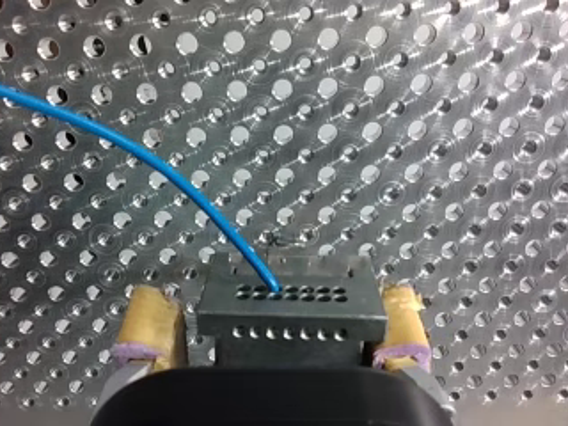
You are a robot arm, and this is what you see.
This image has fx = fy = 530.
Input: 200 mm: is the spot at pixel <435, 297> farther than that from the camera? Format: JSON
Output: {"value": true}
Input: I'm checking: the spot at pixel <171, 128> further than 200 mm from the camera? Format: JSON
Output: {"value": true}
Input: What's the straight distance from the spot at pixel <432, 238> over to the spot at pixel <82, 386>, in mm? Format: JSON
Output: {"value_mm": 207}
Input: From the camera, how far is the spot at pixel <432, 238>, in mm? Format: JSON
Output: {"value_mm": 263}
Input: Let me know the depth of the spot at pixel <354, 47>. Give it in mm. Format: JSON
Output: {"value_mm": 230}
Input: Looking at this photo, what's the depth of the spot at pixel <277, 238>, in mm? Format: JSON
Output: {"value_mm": 262}
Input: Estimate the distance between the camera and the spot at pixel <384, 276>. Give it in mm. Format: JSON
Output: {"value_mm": 270}
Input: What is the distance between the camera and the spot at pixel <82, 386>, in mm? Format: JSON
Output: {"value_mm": 296}
